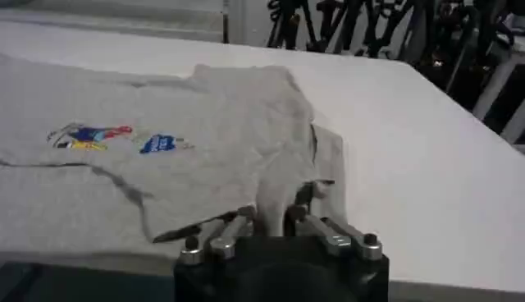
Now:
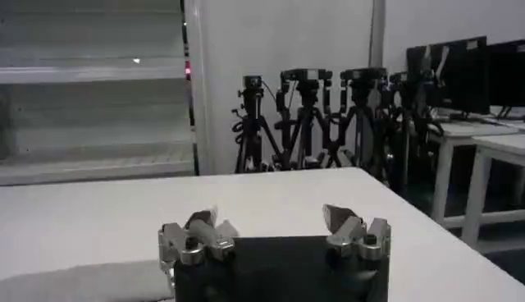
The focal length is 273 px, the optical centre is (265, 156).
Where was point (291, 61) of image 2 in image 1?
out of view
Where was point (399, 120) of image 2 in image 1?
[465, 20]
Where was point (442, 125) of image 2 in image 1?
[514, 36]
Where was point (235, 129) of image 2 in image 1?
[270, 5]
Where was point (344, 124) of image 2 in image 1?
[395, 19]
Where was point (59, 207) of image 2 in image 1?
[85, 50]
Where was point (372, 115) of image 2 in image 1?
[432, 10]
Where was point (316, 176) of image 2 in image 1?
[354, 62]
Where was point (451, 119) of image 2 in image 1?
[524, 33]
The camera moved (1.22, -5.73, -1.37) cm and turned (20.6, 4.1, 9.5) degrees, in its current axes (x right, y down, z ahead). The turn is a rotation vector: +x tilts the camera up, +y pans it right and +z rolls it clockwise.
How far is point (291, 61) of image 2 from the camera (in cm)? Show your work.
Same point in image 1: out of view, so can't triangulate
Depth ≈ 161.9 cm
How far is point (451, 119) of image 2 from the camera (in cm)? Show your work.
Same point in image 1: (524, 33)
Lens distortion: small
Corrected for the turn = (524, 33) rotated by (-20.6, -4.1, -9.5) degrees = (453, 110)
Shift in y = 110 - 119 = -9 px, too small to triangulate
Depth ≈ 159.0 cm
